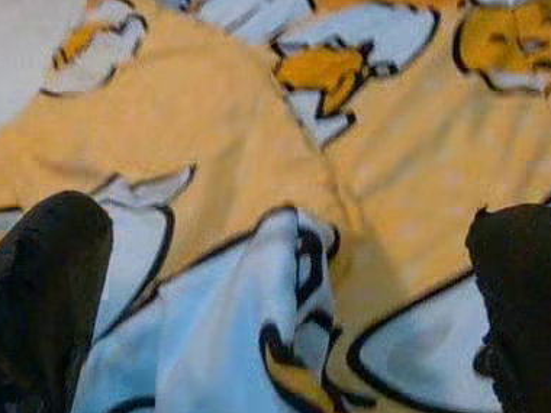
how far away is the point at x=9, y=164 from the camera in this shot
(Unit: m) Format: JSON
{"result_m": 0.446}

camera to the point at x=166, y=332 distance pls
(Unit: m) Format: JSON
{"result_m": 0.231}

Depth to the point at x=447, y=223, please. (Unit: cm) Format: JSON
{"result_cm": 29.3}

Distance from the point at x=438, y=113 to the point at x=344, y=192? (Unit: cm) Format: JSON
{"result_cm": 8.6}

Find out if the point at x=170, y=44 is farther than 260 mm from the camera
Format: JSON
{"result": true}

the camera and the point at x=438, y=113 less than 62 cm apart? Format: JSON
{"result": true}

